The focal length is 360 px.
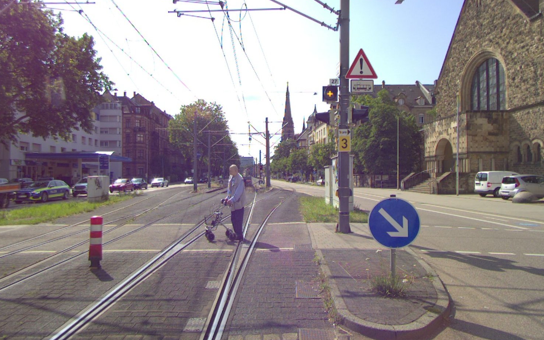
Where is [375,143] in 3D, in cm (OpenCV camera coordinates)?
(1494, -374, 5360)

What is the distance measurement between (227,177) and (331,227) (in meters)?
2.97

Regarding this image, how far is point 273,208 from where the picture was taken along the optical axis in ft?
48.1

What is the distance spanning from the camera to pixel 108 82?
114 ft

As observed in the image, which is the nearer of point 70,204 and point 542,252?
point 542,252

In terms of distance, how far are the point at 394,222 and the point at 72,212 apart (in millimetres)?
12155

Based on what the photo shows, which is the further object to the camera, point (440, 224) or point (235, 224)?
point (440, 224)

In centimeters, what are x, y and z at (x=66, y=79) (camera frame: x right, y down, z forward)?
(-1868, -788, 3162)

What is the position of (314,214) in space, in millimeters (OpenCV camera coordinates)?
(1338, 1376, 11741)

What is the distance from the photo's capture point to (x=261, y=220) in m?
11.2

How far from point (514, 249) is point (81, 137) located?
79.0 meters

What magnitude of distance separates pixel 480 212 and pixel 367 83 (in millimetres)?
9539

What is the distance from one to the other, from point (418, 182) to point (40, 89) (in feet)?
136

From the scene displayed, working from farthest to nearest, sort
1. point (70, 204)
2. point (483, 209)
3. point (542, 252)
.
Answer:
1. point (483, 209)
2. point (70, 204)
3. point (542, 252)

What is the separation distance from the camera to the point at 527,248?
304 inches

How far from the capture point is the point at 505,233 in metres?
9.50

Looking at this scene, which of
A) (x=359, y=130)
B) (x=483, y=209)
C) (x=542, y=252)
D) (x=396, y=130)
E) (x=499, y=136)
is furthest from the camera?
(x=359, y=130)

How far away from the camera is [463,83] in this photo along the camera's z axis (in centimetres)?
3868

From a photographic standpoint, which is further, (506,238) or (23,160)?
(23,160)

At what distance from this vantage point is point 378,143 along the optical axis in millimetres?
46330

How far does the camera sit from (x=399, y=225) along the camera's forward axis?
4.40 m

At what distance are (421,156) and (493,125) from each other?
1494 centimetres

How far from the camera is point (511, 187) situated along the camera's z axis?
23.9 metres
